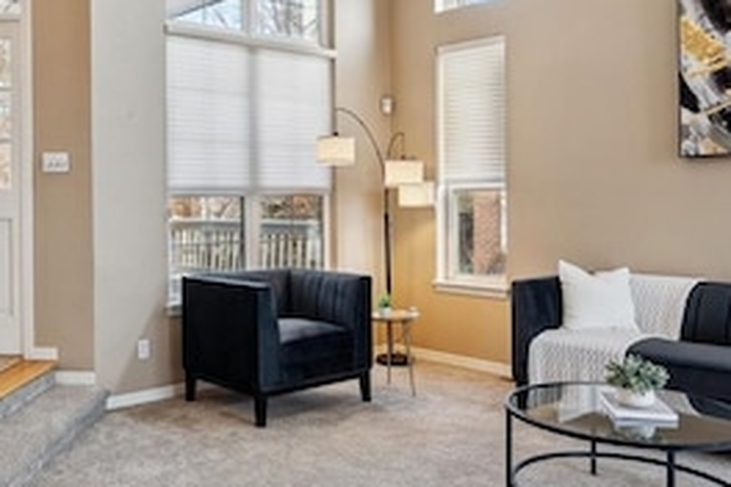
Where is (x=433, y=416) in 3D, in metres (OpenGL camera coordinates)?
(0.35, -0.99, -4.74)

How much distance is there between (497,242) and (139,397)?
109 inches

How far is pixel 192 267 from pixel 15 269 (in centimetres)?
116

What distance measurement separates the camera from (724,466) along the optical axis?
159 inches

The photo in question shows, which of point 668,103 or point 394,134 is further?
point 394,134

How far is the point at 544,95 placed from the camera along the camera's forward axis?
5.55 metres

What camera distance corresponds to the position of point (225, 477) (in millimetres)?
3604

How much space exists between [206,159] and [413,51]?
2019 millimetres

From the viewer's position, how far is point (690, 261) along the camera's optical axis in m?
5.01

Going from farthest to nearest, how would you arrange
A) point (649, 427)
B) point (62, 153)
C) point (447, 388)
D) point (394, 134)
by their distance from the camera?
point (394, 134), point (447, 388), point (62, 153), point (649, 427)

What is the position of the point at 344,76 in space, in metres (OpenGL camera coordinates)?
(-0.20, 1.30, -6.07)

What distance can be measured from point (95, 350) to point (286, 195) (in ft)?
6.17

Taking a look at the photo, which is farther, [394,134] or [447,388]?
[394,134]

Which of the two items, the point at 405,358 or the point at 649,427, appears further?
the point at 405,358

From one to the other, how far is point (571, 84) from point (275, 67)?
2003 mm

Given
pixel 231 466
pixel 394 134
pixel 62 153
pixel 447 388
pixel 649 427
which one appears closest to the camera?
pixel 649 427

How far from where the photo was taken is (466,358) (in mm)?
6094

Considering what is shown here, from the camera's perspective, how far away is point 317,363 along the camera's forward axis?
4.69m

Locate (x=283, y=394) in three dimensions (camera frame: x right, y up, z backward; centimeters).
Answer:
(-51, -87, -464)

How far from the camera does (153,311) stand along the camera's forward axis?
4835mm

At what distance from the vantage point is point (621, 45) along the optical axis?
5.18m

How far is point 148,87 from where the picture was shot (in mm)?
4750

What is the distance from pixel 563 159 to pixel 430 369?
1.80 metres
